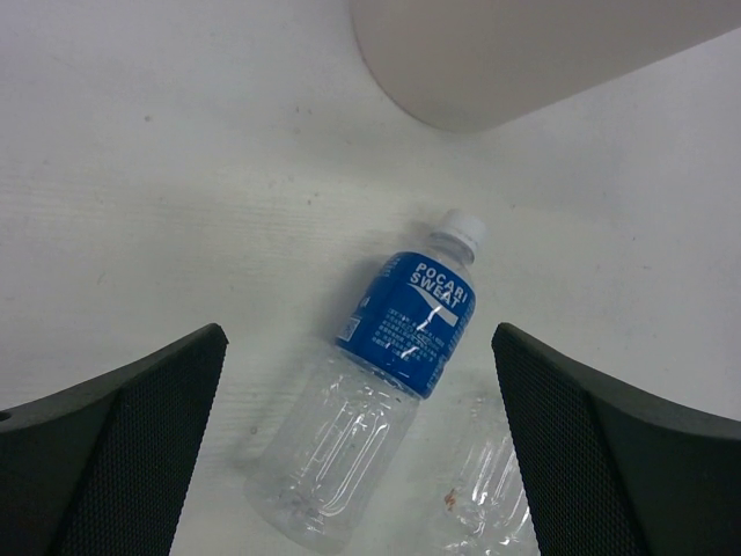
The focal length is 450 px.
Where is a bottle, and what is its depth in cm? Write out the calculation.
Location: (328, 456)
Edge pixels: (283, 533), (462, 213)
Size in pixels = √((462 − 283)² + (533 − 213)²) = 367 px
True size ≈ 21.7 cm
Distance = focal length × true size ÷ size in pixels = 450 × 21.7 ÷ 367 = 26.6 cm
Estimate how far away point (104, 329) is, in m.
0.24
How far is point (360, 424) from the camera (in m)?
0.29
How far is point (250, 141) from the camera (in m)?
0.27
